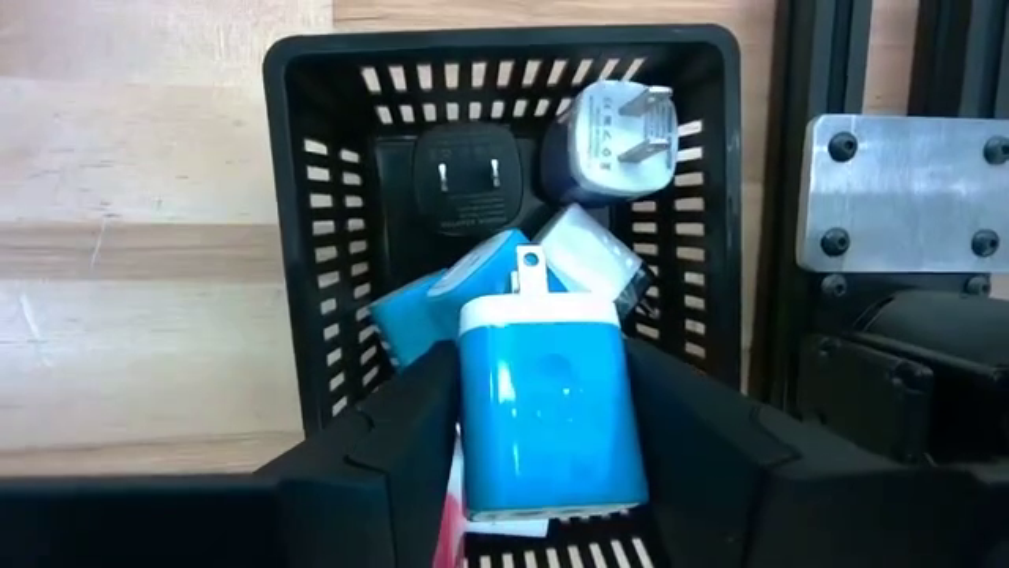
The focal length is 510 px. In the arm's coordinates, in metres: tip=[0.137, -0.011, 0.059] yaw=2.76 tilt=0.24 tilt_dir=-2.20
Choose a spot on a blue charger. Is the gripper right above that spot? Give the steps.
Blue charger: at (549, 401)
Spot straight below the gripper: (550, 368)
Offset right in the image ≈ -0.003 m
Offset up in the image ≈ -0.001 m
Image right, in the arm's axes = (cos(yaw), sin(yaw)) = (cos(2.76), sin(2.76)) = (-0.928, 0.372)
Image up, in the arm's axes = (-sin(yaw), cos(yaw)) = (-0.372, -0.928)
Move = offset right × image right + offset up × image up = -0.003 × (-0.928, 0.372) + (-0.001) × (-0.372, -0.928) = (0.003, 0.000) m
Goal = tip + move = (0.137, -0.011) + (0.003, 0.000) = (0.140, -0.011) m
Length of the move = √(0.003² + 0.000²) = 0.003 m
Lined up (within 0.02 m)? 0.003 < 0.02, so yes
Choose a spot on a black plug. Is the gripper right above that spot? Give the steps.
Black plug: at (465, 179)
Spot straight below the gripper: (550, 368)
Offset right in the image ≈ -0.018 m
Offset up in the image ≈ 0.043 m
Image right, in the arm's axes = (cos(yaw), sin(yaw)) = (cos(2.76), sin(2.76)) = (-0.928, 0.372)
Image up, in the arm's axes = (-sin(yaw), cos(yaw)) = (-0.372, -0.928)
Move = offset right × image right + offset up × image up = -0.018 × (-0.928, 0.372) + 0.043 × (-0.372, -0.928) = (0.001, -0.047) m
Goal = tip + move = (0.137, -0.011) + (0.001, -0.047) = (0.138, -0.058) m
Length of the move = √(0.001² + (-0.047)²) = 0.047 m
Lined up (within 0.02 m)? 0.047 ≥ 0.02, so no
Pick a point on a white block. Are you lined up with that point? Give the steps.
White block: at (591, 259)
Spot straight below the gripper: (550, 368)
Offset right in the image ≈ 0.019 m
Offset up in the image ≈ 0.020 m
Image right, in the arm's axes = (cos(yaw), sin(yaw)) = (cos(2.76), sin(2.76)) = (-0.928, 0.372)
Image up, in the arm's axes = (-sin(yaw), cos(yaw)) = (-0.372, -0.928)
Move = offset right × image right + offset up × image up = 0.019 × (-0.928, 0.372) + 0.020 × (-0.372, -0.928) = (-0.025, -0.011) m
Goal = tip + move = (0.137, -0.011) + (-0.025, -0.011) = (0.112, -0.022) m
Length of the move = √((-0.025)² + (-0.011)²) = 0.027 m
Lined up (within 0.02 m)? 0.027 ≥ 0.02, so no
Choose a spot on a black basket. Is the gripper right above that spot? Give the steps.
Black basket: at (316, 237)
Spot straight below the gripper: (550, 368)
Offset right in the image ≈ -0.057 m
Offset up in the image ≈ 0.026 m
Image right, in the arm's axes = (cos(yaw), sin(yaw)) = (cos(2.76), sin(2.76)) = (-0.928, 0.372)
Image up, in the arm's axes = (-sin(yaw), cos(yaw)) = (-0.372, -0.928)
Move = offset right × image right + offset up × image up = -0.057 × (-0.928, 0.372) + 0.026 × (-0.372, -0.928) = (0.043, -0.045) m
Goal = tip + move = (0.137, -0.011) + (0.043, -0.045) = (0.180, -0.056) m
Length of the move = √(0.043² + (-0.045)²) = 0.062 m
Lined up (within 0.02 m)? 0.062 ≥ 0.02, so no
